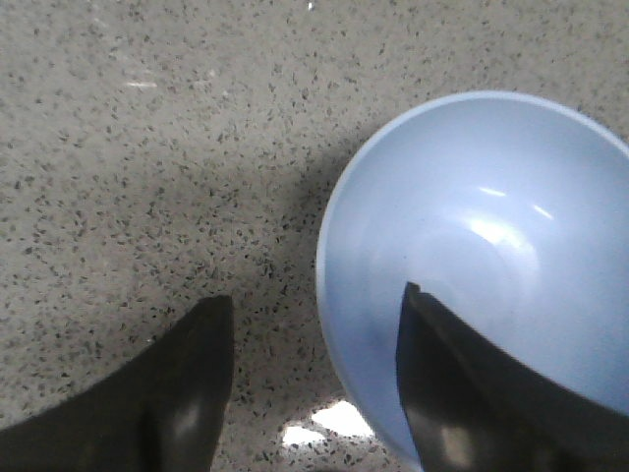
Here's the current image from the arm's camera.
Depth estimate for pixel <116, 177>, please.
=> 0.204 m
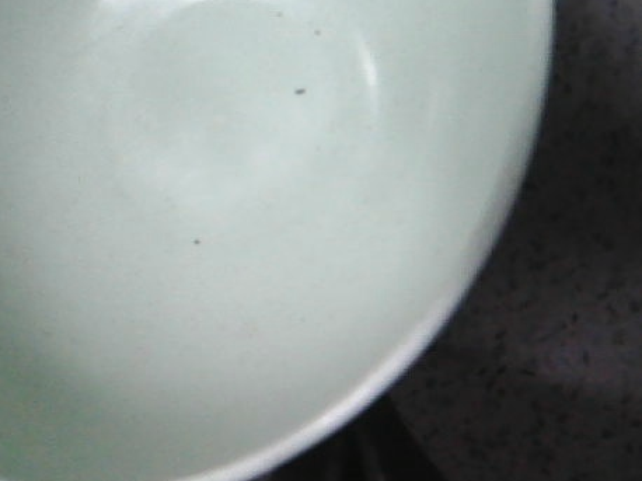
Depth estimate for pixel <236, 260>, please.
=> 0.138 m
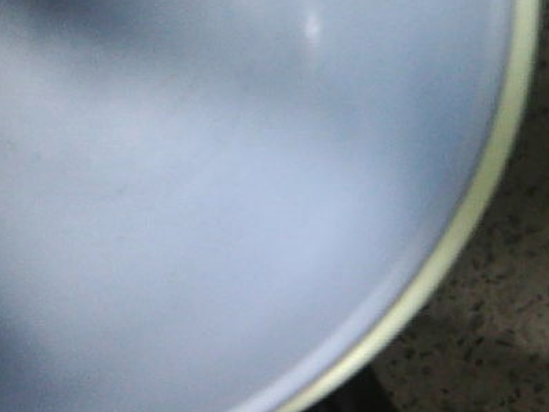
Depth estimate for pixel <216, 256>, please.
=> 0.130 m
